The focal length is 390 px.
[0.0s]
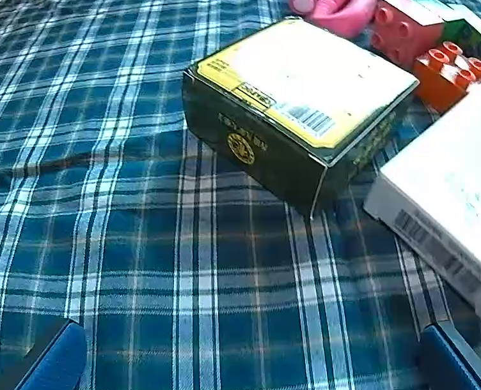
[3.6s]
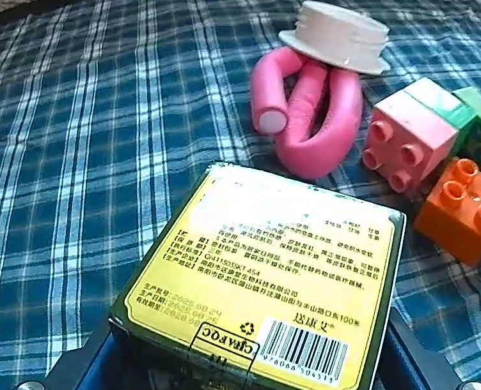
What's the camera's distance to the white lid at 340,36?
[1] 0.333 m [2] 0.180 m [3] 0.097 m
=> 2
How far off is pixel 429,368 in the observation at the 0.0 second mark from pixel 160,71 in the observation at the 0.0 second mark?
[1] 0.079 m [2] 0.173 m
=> 2
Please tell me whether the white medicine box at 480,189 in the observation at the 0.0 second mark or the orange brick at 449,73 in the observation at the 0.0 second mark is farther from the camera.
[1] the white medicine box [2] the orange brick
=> 2
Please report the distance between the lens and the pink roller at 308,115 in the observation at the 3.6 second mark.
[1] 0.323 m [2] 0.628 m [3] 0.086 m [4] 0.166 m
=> 4
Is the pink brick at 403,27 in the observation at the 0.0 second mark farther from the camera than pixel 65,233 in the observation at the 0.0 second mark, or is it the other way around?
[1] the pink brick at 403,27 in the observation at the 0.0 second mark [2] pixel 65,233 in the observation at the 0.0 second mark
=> 1
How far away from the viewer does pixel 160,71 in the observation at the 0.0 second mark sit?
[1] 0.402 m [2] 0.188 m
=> 2
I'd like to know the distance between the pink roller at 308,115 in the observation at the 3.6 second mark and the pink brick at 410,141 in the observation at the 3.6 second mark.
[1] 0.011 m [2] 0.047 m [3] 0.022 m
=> 2
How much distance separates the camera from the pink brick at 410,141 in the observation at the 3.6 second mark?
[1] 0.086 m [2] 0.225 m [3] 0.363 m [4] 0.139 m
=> 4
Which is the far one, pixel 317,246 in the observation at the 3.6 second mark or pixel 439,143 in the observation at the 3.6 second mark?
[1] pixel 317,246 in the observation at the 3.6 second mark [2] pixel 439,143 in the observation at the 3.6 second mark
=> 2
